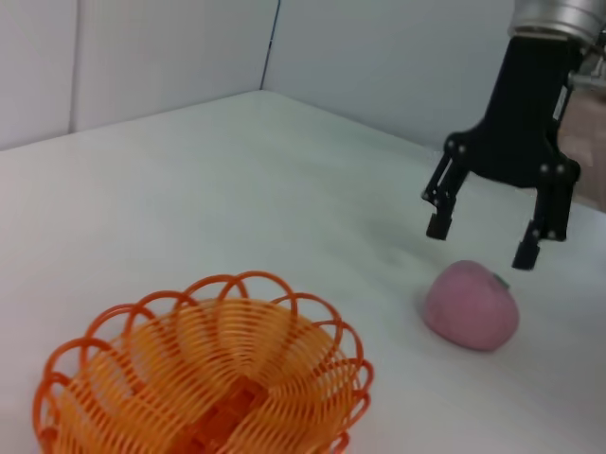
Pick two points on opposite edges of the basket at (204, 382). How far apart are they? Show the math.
True span ≈ 15.6 cm
Edges: (46, 362), (369, 362)
Apparent span = 369 − 46 = 323 px
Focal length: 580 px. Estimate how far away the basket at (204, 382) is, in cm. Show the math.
Depth = focal length × true span ÷ apparent span = 580 × 15.6 ÷ 323 = 28.0 cm
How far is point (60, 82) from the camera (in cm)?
50.7
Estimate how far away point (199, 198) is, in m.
0.49
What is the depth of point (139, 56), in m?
0.59
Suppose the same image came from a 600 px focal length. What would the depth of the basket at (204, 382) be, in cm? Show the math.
Depth = focal length × true span ÷ apparent span = 600 × 15.6 ÷ 323 = 29.0 cm
